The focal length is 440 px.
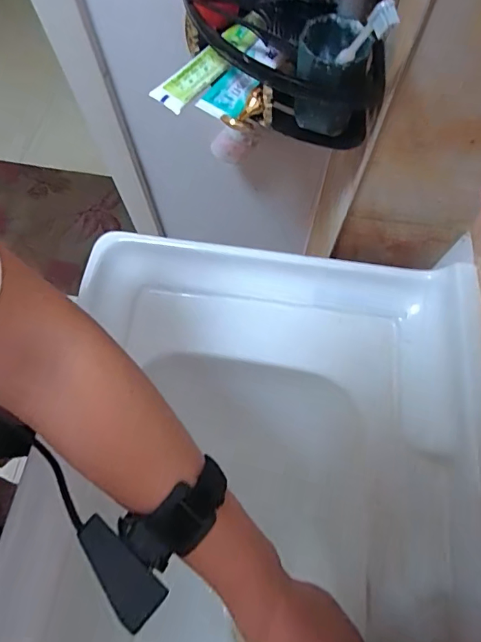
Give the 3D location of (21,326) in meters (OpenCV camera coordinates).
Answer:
(-0.129, 0.000, 0.274)

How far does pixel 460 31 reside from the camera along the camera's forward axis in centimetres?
28.0

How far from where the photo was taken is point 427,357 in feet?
1.750

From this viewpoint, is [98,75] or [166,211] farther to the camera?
[166,211]

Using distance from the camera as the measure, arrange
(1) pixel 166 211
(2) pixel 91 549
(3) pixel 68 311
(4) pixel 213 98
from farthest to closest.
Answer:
1. (1) pixel 166 211
2. (4) pixel 213 98
3. (2) pixel 91 549
4. (3) pixel 68 311

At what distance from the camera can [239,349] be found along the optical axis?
1.877ft

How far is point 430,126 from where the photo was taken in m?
0.370

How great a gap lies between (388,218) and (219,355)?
10.86 inches

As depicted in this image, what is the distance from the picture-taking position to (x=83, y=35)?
538 millimetres

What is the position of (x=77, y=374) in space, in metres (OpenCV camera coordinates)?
(-0.102, 0.029, 0.297)

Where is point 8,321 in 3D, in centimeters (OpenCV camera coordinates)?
(-13.5, -0.4, 27.0)

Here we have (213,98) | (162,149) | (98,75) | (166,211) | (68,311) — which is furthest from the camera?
(166,211)

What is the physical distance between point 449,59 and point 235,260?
329 millimetres

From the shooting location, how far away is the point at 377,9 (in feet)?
0.798

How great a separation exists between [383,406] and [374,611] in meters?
0.192

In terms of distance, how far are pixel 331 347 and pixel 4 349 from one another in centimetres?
39.0

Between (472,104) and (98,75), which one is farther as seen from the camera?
(98,75)

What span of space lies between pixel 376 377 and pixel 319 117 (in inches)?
12.85

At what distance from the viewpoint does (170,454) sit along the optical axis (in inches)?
12.69

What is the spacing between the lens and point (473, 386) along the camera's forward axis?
0.503 meters

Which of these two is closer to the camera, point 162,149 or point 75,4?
point 75,4

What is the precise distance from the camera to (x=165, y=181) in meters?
1.084

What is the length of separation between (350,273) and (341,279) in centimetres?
1.4
